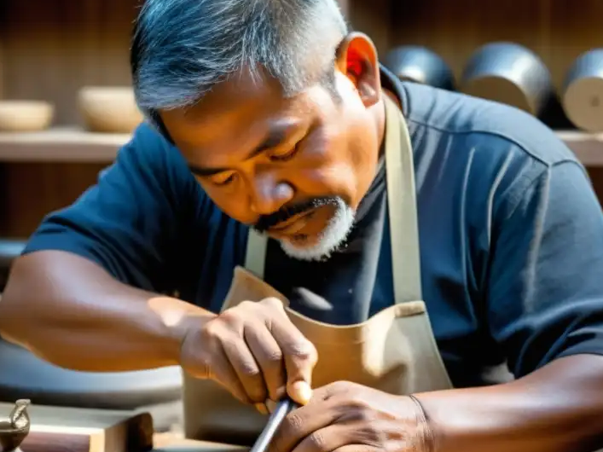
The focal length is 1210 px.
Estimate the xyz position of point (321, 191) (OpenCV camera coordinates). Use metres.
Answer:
(0.03, -0.05, 1.75)

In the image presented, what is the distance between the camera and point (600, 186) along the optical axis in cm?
358

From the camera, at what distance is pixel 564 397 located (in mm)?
1685

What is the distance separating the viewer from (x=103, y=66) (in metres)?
4.06

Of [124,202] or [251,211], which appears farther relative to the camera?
[124,202]

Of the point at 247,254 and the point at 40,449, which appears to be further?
the point at 247,254

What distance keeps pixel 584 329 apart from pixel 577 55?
1.90 m

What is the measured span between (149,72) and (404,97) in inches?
21.3

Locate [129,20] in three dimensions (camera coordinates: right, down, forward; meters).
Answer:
(-0.56, -0.67, 4.00)

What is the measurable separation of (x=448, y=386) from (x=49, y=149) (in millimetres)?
2075

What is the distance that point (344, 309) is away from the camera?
1.96 metres

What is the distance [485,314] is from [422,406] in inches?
14.2

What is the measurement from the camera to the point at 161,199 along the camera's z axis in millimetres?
2142

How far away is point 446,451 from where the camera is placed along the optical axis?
1605 millimetres

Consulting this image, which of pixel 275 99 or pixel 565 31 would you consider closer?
pixel 275 99

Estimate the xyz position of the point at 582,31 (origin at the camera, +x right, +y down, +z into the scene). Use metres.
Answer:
(0.82, -0.56, 3.52)

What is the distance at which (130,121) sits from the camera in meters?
3.63

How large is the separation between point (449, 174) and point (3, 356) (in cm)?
158

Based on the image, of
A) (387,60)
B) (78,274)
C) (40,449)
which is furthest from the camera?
(387,60)

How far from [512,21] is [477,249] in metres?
1.80

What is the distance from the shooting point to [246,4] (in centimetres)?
167

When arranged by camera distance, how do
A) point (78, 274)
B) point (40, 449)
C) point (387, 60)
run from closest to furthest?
point (40, 449), point (78, 274), point (387, 60)

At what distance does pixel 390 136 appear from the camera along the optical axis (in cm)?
199
